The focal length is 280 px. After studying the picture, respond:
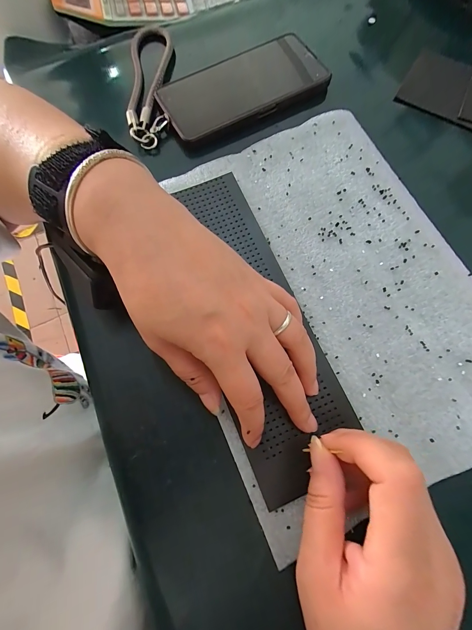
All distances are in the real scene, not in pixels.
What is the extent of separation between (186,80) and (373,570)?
404 millimetres

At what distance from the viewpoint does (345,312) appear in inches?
8.66

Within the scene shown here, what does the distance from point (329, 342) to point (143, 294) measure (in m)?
0.143

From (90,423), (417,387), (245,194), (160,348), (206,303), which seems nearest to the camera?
(206,303)

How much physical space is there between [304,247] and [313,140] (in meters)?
0.114

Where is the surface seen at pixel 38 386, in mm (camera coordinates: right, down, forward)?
(-146, 53, 204)

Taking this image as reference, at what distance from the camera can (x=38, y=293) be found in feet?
3.383

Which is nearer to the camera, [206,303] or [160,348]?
[206,303]

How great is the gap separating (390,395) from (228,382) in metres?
0.129

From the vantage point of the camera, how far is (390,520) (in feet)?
0.387

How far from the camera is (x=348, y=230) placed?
0.237 m

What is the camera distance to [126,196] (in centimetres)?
14.4

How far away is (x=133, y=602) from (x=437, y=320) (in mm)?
291

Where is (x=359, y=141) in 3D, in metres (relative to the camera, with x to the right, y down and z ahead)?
(0.115, -0.162, 0.260)

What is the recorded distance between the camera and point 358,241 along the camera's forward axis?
0.234 m

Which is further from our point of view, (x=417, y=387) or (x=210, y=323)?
(x=417, y=387)

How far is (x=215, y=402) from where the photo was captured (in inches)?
7.19

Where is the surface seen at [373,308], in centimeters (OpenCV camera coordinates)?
(10.8, -0.5, 21.9)

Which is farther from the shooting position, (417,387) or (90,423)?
(90,423)

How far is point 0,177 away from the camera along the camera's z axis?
0.183 m

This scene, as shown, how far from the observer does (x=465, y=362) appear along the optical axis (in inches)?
8.12

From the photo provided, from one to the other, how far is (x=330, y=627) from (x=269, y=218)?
25.5 centimetres

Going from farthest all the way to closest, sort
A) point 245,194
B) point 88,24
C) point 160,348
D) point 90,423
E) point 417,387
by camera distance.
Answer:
point 88,24, point 245,194, point 90,423, point 417,387, point 160,348
